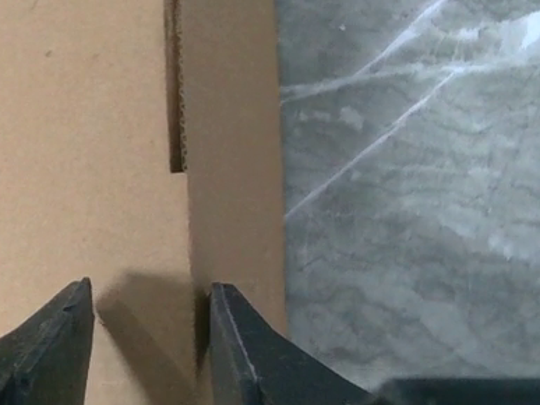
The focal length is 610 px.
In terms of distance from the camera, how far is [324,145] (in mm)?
203

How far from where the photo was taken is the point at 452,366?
183 millimetres

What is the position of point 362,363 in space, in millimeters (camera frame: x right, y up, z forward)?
(28, -50, 192)

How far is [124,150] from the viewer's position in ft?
0.500

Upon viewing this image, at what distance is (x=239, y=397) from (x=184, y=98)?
83 mm

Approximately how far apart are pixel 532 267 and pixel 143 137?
0.368 feet

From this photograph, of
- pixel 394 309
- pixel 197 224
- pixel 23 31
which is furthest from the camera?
pixel 394 309

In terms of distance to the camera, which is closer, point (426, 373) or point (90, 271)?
point (90, 271)

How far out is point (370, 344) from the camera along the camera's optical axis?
0.191 metres

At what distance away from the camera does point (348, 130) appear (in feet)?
0.658

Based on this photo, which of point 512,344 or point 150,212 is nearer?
point 150,212

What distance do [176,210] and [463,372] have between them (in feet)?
0.319

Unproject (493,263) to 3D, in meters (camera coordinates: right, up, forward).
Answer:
(0.062, -0.017, 0.182)

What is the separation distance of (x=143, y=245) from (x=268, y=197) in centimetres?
5.6

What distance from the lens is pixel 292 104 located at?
0.208 meters

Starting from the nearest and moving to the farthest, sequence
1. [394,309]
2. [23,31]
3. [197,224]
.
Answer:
[197,224] → [23,31] → [394,309]

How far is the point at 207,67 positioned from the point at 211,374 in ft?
0.258

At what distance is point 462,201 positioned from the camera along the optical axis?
187mm

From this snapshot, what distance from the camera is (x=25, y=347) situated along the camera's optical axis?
9.3 centimetres

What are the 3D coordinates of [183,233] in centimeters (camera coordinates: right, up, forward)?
(-2.1, -0.8, 14.3)

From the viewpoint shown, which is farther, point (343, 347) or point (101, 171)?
point (343, 347)

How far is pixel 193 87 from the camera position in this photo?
15.1 centimetres
